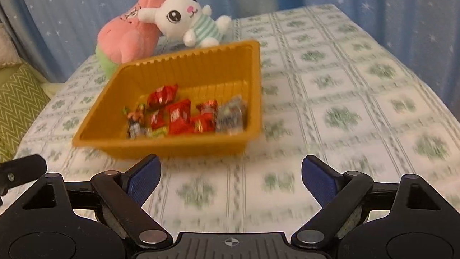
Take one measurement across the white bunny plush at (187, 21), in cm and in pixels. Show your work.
Real span ≈ 15.2 cm
Edge pixels: (160, 6), (221, 40)
Span in the image = √((221 - 160)² + (40 - 6)²) = 70 px
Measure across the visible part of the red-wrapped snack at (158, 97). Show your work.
Real span ≈ 5.3 cm
Edge pixels: (147, 102), (176, 91)
Span in the image = √((176 - 147)² + (102 - 91)²) = 31 px
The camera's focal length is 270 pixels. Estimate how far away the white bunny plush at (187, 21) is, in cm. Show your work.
Distance = focal length × real span / span in the image = 270 × 15.2 / 70 = 58.6 cm
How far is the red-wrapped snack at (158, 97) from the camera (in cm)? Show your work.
Distance = focal length × real span / span in the image = 270 × 5.3 / 31 = 46.2 cm
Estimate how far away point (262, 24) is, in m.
0.667
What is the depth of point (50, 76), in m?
1.242
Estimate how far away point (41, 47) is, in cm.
116.3
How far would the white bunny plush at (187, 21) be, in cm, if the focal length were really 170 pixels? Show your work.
Distance = focal length × real span / span in the image = 170 × 15.2 / 70 = 36.9 cm
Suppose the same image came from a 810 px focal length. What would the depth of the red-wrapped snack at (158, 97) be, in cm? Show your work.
Distance = focal length × real span / span in the image = 810 × 5.3 / 31 = 138.5 cm
